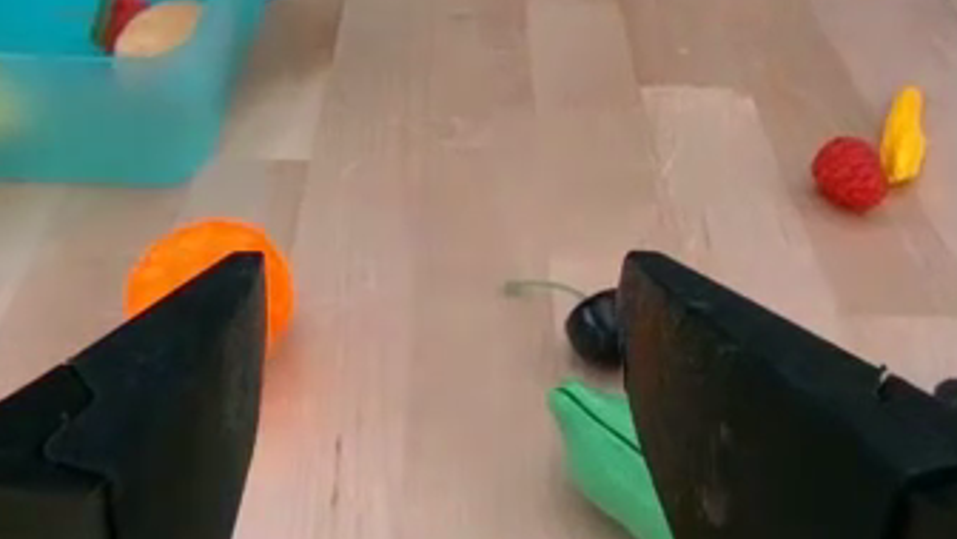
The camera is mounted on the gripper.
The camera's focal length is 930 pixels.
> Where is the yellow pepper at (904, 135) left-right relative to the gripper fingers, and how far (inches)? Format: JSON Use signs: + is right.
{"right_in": 7.8}
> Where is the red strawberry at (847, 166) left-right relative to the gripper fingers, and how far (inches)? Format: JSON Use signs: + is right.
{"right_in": 6.5}
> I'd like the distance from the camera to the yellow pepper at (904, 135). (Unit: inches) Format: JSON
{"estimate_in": 13.9}
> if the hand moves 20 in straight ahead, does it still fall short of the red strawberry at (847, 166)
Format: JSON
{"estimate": false}
